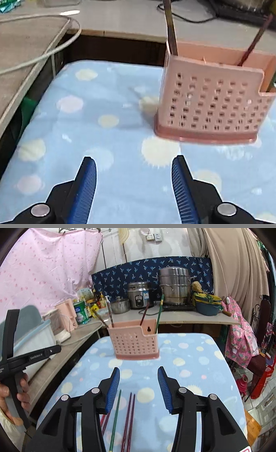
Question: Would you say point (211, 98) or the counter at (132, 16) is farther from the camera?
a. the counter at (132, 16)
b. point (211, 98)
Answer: a. the counter at (132, 16)

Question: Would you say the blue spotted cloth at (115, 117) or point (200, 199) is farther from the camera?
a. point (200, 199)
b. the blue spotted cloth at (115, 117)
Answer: b. the blue spotted cloth at (115, 117)

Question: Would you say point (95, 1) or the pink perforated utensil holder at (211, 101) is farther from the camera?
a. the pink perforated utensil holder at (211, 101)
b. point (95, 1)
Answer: b. point (95, 1)

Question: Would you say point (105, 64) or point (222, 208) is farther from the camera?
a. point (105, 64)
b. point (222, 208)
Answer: a. point (105, 64)

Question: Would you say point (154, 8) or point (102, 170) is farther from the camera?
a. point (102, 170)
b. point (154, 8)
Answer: b. point (154, 8)

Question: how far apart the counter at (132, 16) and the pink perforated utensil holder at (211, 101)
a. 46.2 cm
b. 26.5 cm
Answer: a. 46.2 cm

